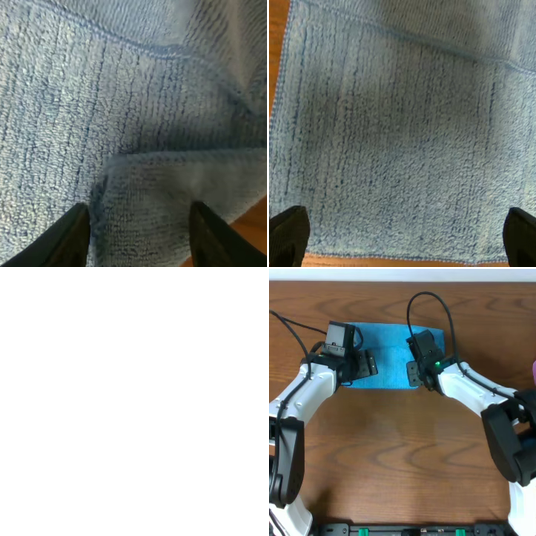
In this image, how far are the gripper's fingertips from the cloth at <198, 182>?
approximately 1.2 inches
